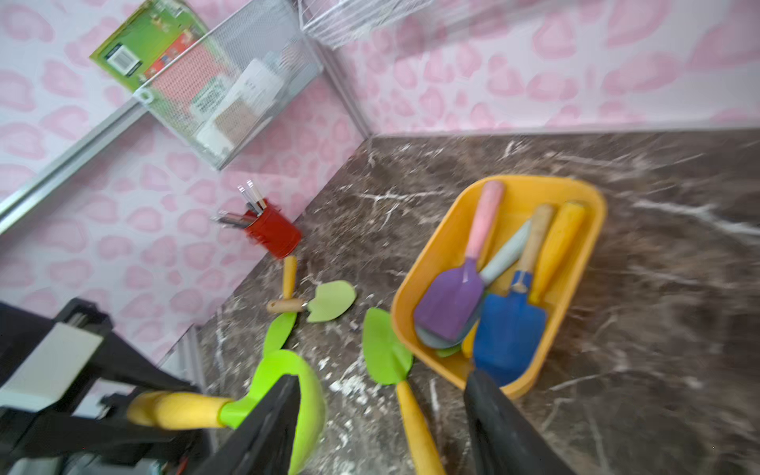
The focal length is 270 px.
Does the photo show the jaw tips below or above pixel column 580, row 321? below
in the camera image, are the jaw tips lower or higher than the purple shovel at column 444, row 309 lower
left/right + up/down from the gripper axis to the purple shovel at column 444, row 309 0.081 metres to the right, 0.131 metres down
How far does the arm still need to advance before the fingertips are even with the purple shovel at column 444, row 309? 0.194 metres
